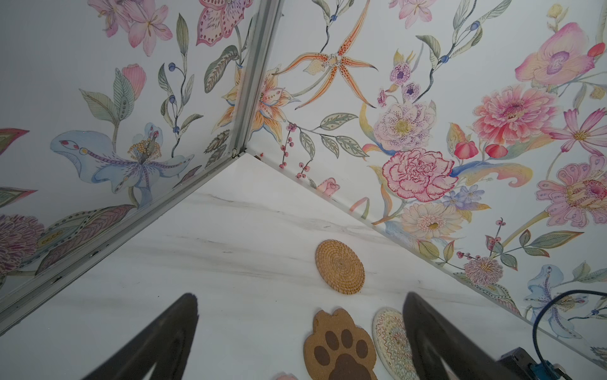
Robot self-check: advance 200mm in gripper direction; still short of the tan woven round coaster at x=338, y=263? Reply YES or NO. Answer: YES
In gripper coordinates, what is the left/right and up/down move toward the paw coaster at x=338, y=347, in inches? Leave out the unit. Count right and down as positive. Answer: (+2.3, +9.8)
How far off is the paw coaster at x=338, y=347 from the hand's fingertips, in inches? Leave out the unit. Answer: 11.0
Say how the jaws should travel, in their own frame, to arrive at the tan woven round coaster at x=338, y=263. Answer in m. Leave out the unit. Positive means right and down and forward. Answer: (+0.080, +0.231, +0.250)
